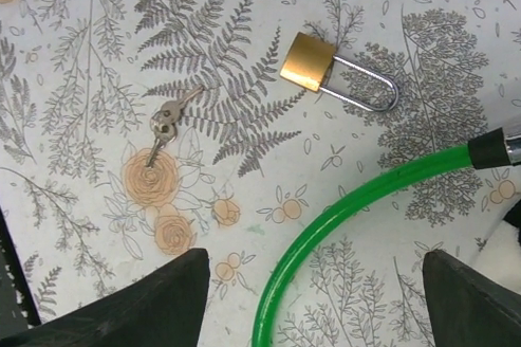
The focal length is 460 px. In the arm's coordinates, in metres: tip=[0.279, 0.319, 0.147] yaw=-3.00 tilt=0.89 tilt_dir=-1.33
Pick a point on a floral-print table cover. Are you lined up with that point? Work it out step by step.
Floral-print table cover: pixel (510, 31)
Going straight down, the gripper lands at: (346, 233)
Error right in the image ≈ 0.101 m
Error up in the image ≈ 0.122 m
Image right, in the arm's axes = (cos(yaw), sin(yaw)) = (cos(-3.00), sin(-3.00)) = (-0.990, -0.141)
Image up, in the arm's axes = (-sin(yaw), cos(yaw)) = (0.141, -0.990)
Move = error right × image right + error up × image up = 0.101 × (-0.990, -0.141) + 0.122 × (0.141, -0.990) = (-0.083, -0.135) m
New position = tip + move = (0.279, 0.319) + (-0.083, -0.135) = (0.196, 0.184) m
Length of the move = √((-0.083)² + (-0.135)²) = 0.158 m
Lined up (within 0.02 m)? 0.158 ≥ 0.02, so no
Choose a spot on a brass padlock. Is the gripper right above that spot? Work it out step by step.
Brass padlock: pixel (312, 55)
Going straight down, the gripper lands at: (346, 233)
Error right in the image ≈ -0.019 m
Error up in the image ≈ 0.109 m
Image right, in the arm's axes = (cos(yaw), sin(yaw)) = (cos(-3.00), sin(-3.00)) = (-0.990, -0.141)
Image up, in the arm's axes = (-sin(yaw), cos(yaw)) = (0.141, -0.990)
Move = error right × image right + error up × image up = -0.019 × (-0.990, -0.141) + 0.109 × (0.141, -0.990) = (0.034, -0.105) m
New position = tip + move = (0.279, 0.319) + (0.034, -0.105) = (0.313, 0.214) m
Length of the move = √(0.034² + (-0.105)²) = 0.110 m
Lined up (within 0.02 m)? 0.110 ≥ 0.02, so no
